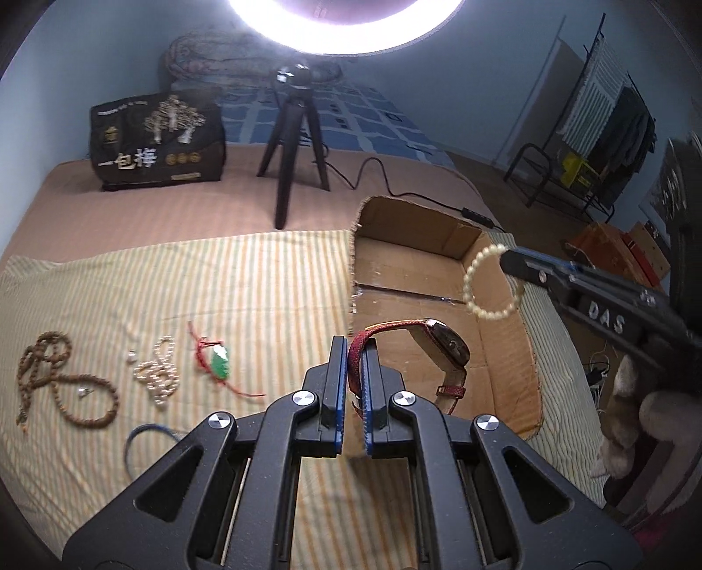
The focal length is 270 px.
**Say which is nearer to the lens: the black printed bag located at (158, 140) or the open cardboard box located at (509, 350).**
open cardboard box

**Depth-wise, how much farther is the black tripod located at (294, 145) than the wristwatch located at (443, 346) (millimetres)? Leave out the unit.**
168

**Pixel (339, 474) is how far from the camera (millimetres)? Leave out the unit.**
168

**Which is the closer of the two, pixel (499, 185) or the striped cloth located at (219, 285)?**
striped cloth located at (219, 285)

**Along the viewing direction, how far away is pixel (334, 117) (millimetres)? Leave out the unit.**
703

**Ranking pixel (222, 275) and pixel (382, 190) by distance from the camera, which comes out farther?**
pixel (382, 190)

